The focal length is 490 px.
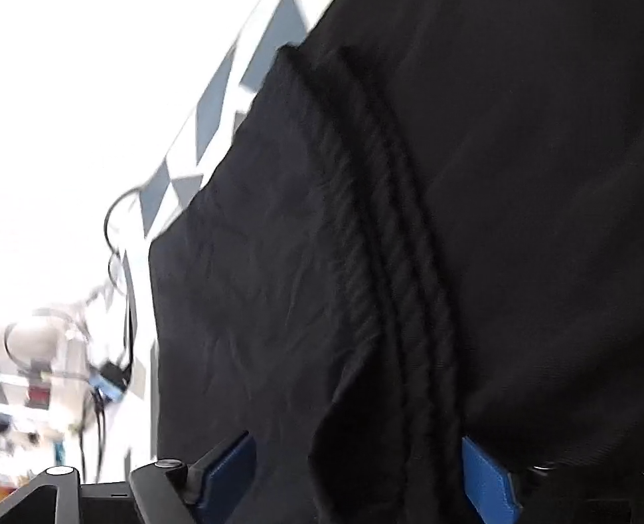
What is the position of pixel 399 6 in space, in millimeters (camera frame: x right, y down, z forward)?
(37, -132, 230)

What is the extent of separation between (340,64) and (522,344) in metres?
0.177

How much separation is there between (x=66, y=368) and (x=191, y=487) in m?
0.924

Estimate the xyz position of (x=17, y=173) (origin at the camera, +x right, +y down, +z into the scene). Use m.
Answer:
(-0.383, -0.121, 0.535)

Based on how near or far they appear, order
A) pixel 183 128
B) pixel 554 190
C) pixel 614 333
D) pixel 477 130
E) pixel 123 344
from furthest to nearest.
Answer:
pixel 123 344 → pixel 183 128 → pixel 477 130 → pixel 554 190 → pixel 614 333

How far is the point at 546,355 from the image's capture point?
12.0 cm

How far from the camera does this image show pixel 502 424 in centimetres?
12.5

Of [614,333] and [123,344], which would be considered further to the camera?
[123,344]

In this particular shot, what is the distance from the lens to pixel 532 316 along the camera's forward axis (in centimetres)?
12.8

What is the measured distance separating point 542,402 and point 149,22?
1.553 feet

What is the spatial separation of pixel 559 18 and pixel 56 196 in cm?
61.6

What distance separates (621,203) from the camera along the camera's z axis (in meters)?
0.107

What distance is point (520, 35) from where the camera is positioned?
0.473 ft

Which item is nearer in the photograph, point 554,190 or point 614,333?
point 614,333

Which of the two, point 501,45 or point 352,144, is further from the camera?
point 352,144

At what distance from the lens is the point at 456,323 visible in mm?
150

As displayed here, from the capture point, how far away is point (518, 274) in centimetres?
13.5

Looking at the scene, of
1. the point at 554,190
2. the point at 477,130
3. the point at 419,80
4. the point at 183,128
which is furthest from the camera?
the point at 183,128

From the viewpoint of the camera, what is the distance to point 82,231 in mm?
645

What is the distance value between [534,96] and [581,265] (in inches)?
2.26

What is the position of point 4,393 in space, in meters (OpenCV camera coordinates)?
(-0.606, 0.226, 0.778)

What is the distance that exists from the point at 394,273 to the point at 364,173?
53mm

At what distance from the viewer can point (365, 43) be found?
0.247 m
